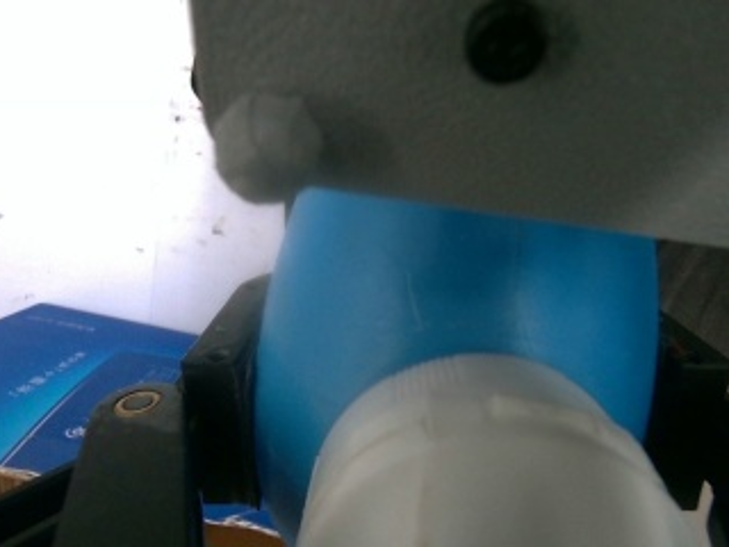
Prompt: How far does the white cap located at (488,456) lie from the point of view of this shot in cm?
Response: It's 5.1 cm away.

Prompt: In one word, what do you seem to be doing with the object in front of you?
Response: Grasping

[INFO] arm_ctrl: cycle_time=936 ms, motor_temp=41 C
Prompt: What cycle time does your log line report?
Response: The log reports a cycle time of 936 ms.

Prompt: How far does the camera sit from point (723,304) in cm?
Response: Close to 41.1 cm.

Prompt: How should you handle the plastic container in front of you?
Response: Gently, without squeezing too hard.

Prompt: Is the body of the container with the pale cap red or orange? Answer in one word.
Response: Blue

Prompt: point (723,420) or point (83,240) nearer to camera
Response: I'd say point (723,420).

